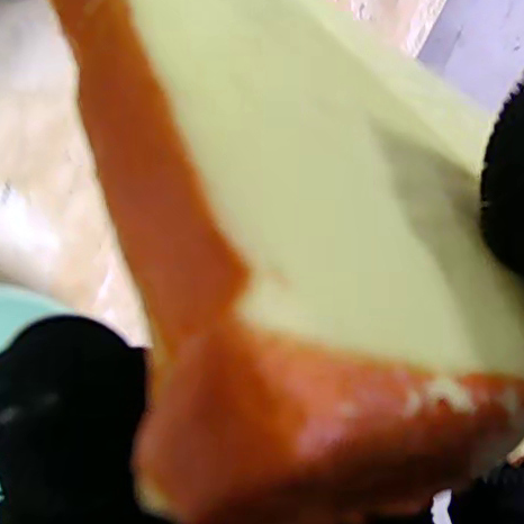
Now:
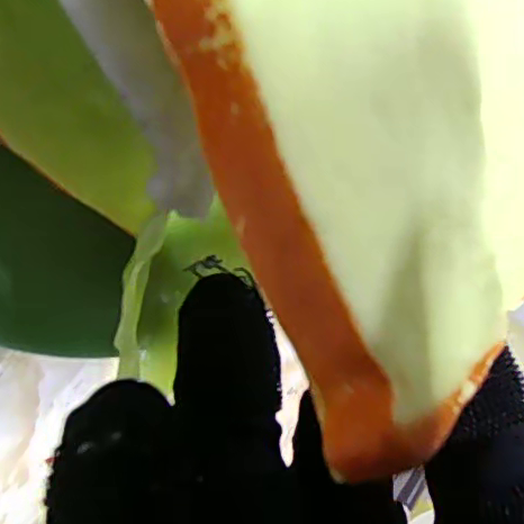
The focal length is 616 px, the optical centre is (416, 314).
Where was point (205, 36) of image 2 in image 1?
moved
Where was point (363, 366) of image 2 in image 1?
moved
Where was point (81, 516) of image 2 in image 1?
on the gripper
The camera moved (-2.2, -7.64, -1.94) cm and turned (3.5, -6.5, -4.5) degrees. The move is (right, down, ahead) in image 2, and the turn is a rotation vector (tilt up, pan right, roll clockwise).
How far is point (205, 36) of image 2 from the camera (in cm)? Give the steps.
In image 1: it moved, so can't triangulate
Depth: about 6.4 cm
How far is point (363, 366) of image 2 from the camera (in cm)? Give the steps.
In image 1: it moved, so can't triangulate
Depth: about 7.7 cm
